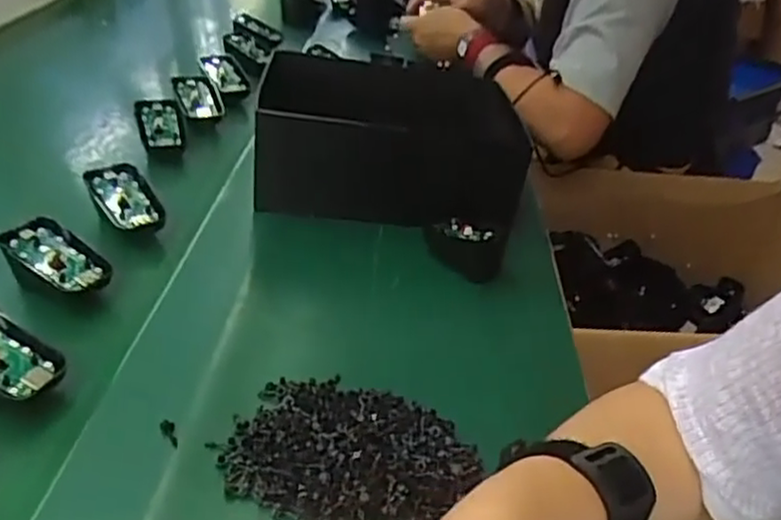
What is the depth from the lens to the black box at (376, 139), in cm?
69.7
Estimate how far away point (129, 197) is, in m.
0.550
